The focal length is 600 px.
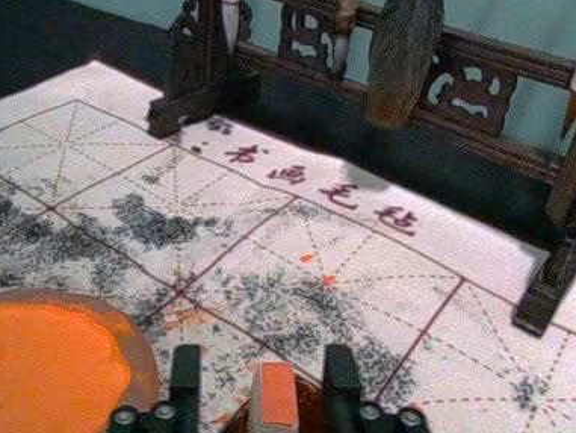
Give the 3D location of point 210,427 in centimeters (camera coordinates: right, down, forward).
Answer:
(-2.9, 7.9, 22.7)

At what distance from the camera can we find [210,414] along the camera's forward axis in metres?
0.231

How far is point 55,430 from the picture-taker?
0.200 meters

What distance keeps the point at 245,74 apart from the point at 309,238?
0.168 m

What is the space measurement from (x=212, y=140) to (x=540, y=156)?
0.663ft

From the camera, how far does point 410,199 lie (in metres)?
0.355

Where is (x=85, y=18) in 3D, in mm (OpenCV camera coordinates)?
(-203, -198, 571)

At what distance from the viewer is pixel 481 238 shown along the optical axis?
1.090 feet

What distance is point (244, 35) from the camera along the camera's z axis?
414 mm

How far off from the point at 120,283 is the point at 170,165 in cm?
10.8

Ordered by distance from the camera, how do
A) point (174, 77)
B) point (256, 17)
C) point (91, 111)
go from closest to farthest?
point (174, 77), point (91, 111), point (256, 17)

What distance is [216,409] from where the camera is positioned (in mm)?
233

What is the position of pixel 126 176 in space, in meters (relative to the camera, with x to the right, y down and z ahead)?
(-0.098, -0.024, 0.355)

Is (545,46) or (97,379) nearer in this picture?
(97,379)

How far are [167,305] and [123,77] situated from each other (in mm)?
255

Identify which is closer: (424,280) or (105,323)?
(105,323)

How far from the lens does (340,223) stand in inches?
12.95

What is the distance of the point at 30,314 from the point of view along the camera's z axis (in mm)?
239

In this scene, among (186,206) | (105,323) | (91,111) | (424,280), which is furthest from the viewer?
(91,111)

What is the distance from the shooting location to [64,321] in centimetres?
23.7

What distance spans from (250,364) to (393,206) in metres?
0.140

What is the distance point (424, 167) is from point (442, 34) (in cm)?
10.8

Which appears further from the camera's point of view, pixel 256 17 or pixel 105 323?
pixel 256 17
